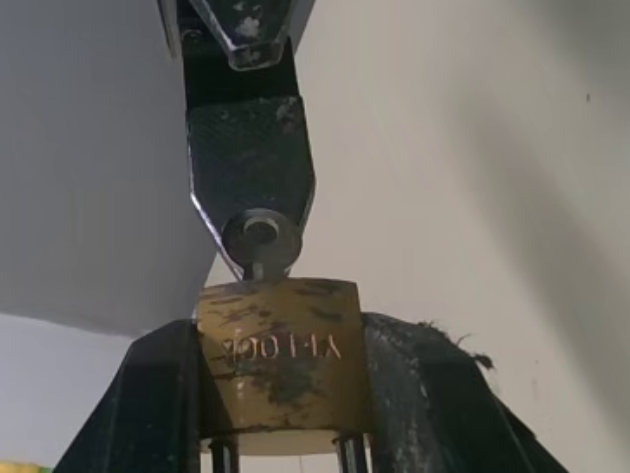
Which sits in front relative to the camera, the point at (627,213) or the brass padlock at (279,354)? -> The brass padlock at (279,354)
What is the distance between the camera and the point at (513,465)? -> 6.6 centimeters
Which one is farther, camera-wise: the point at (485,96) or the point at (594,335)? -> The point at (485,96)
